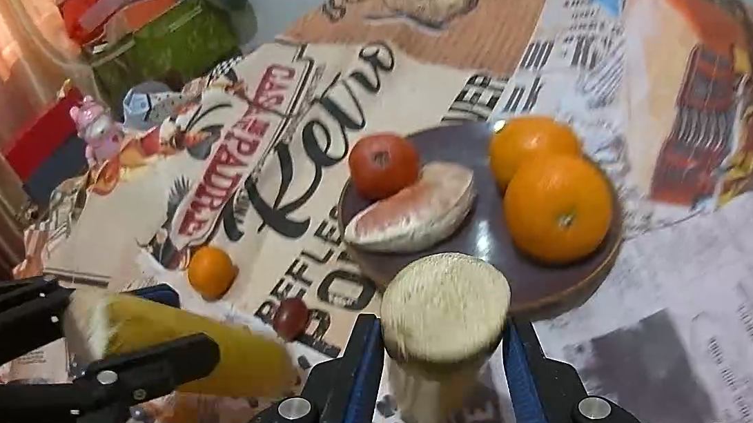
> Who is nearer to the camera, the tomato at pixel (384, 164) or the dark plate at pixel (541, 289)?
The dark plate.
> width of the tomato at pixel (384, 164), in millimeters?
49 millimeters.
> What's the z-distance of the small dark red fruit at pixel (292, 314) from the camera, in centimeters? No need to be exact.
25 centimeters.
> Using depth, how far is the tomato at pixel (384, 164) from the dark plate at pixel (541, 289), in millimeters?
129 millimeters.
